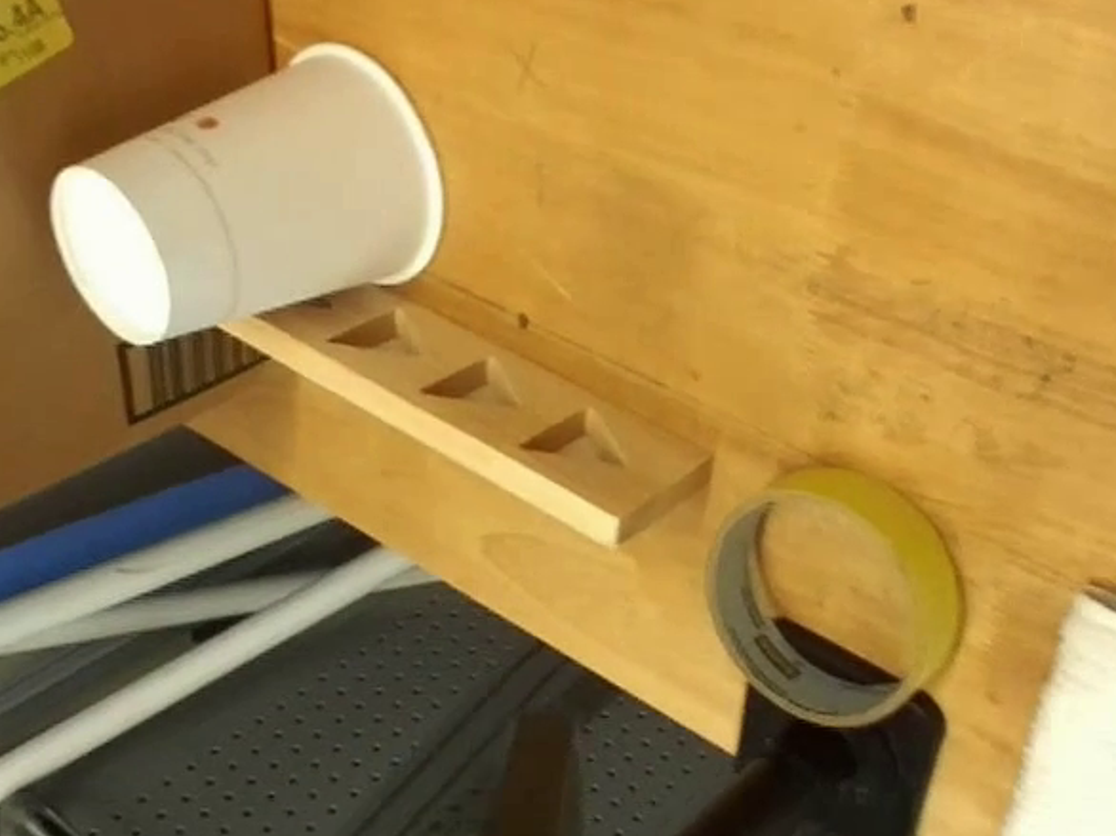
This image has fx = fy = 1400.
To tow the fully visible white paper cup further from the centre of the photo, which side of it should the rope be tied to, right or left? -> left
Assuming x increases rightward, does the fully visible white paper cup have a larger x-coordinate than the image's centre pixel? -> no
